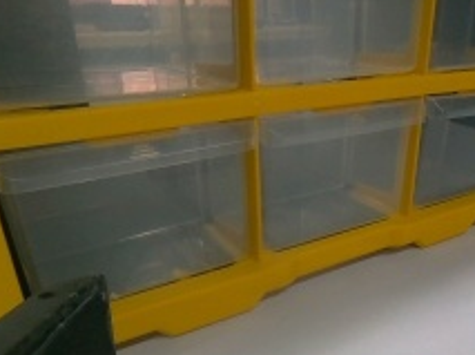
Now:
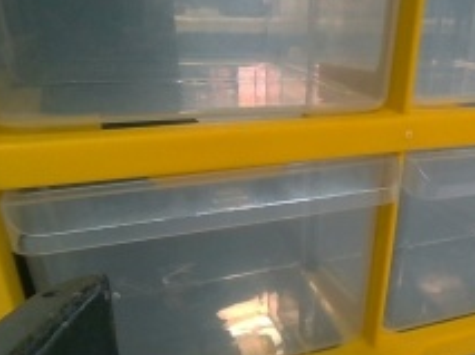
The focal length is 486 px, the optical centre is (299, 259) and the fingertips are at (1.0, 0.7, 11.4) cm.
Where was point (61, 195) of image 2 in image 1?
[28, 154]
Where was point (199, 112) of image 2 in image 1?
[112, 97]
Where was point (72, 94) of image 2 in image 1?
[25, 91]
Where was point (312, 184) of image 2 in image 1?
[197, 140]
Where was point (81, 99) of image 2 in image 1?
[32, 92]
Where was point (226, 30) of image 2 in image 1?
[121, 44]
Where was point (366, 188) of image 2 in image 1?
[234, 140]
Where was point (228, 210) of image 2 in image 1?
[142, 159]
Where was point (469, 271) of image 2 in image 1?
[325, 208]
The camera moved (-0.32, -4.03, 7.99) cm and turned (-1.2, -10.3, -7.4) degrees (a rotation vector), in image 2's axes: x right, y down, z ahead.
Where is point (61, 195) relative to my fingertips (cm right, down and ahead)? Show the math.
Same point in image 1: (28, 154)
Lens distortion: small
With the camera's turn undone = (28, 154) rotated by (1.2, 10.3, 7.4) degrees = (147, 125)
Disparity in x = 147 − 61 = 86 px
Pixels from centre = 147 − 299 = -152 px
Depth = (focal length × move right − pixels from centre × move ahead) ÷ disparity = (486 × (-0.32) − (-152) × 7.99) ÷ 86 = (-155.52 − (-1214.48)) ÷ 86 = 1058.96 ÷ 86 = 12.3 cm
Right of the camera = (x − centre x) × depth ÷ focal length = (61 − 299) × 12.3 ÷ 486 = -6.0 cm
Down from the camera = (y − centre y) × depth ÷ focal length = (195 − 259) × 12.3 ÷ 486 = -1.6 cm
Offset = (right, down, depth) − fingertips = (-6.0, -1.6, 12.3) − (1.0, 0.7, 11.4) = (-7.0, -2.3, 0.9) cm
Between the fingers? no
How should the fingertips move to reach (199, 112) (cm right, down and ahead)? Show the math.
Same point in image 1: (112, 97)
Lens distortion: small
With the camera's turn undone = (112, 97) rotated by (1.2, 10.3, 7.4) degrees = (227, 77)
Disparity in y = 77 − 112 = -35 px
Pixels from centre = 77 − 259 = -182 px
Depth = (focal length × move down − pixels from centre × move ahead) ÷ disparity = (486 × (-4.03) − (-182) × 7.99) ÷ (-35) = (-1958.58 − (-1454.18)) ÷ (-35) = -504.4 ÷ (-35) = 14.4 cm
Right of the camera = (x − centre x) × depth ÷ focal length = (199 − 299) × 14.4 ÷ 486 = -3.0 cm
Down from the camera = (y − centre y) × depth ÷ focal length = (112 − 259) × 14.4 ÷ 486 = -4.4 cm
Offset = (right, down, depth) − fingertips = (-3.0, -4.4, 14.4) − (1.0, 0.7, 11.4) = (-4.0, -5.1, 3.0) cm
Between the fingers? no
